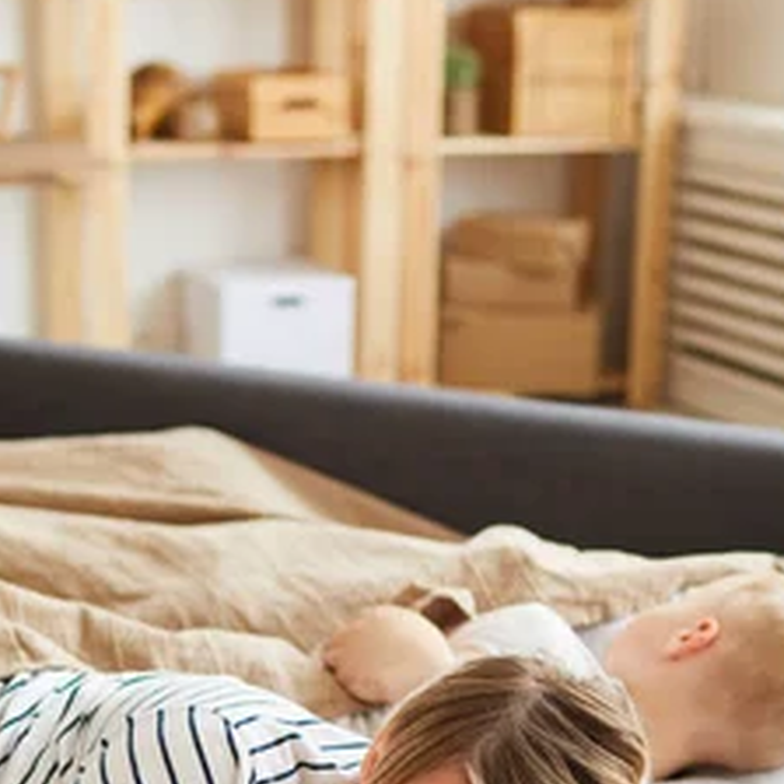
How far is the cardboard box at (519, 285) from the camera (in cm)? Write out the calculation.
Edge pixels: (441, 281), (582, 292)
Actual span ~ 35.6 cm
Span in the image = sqrt((582 - 441)**2 + (292 - 281)**2) = 141 px
Focal length ~ 2010 px
Distance = focal length * actual span / span in the image = 2010 * 35.6 / 141 = 507.5 cm
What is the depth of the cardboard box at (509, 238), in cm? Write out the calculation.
Edge pixels: (443, 235), (591, 248)
Actual span ~ 37.4 cm
Span in the image = sqrt((591 - 443)**2 + (248 - 235)**2) = 149 px
Distance = focal length * actual span / span in the image = 2010 * 37.4 / 149 = 504.5 cm
